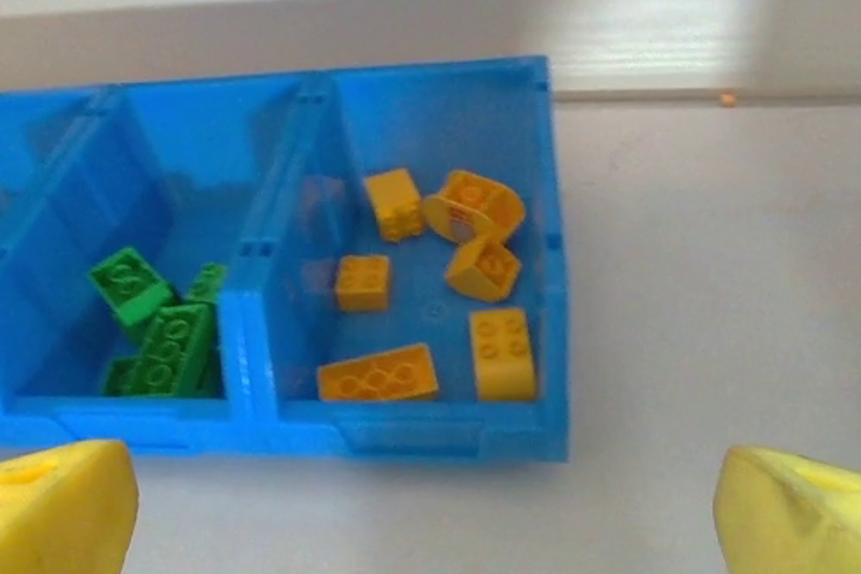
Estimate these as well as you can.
Which direction of camera yaw, right or left, would bring the green brick at x=169, y=368 closer to the middle of the image?
[A] right
[B] left
-> B
Reading across the image the way English is read, which one comes earlier, the green brick at x=169, y=368 or the square yellow brick at x=361, y=273?
[A] the square yellow brick
[B] the green brick
-> B
